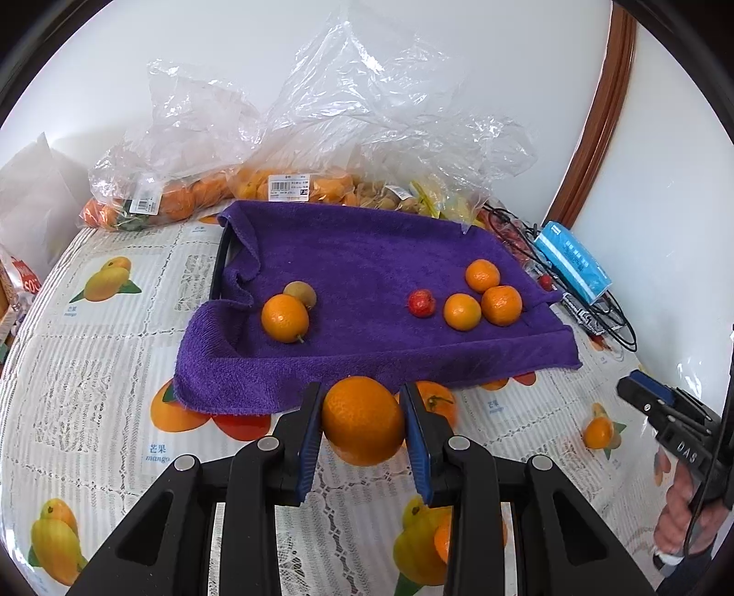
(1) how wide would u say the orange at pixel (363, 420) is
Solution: approximately 2.9 centimeters
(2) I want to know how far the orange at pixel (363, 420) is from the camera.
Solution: approximately 9.2 centimeters
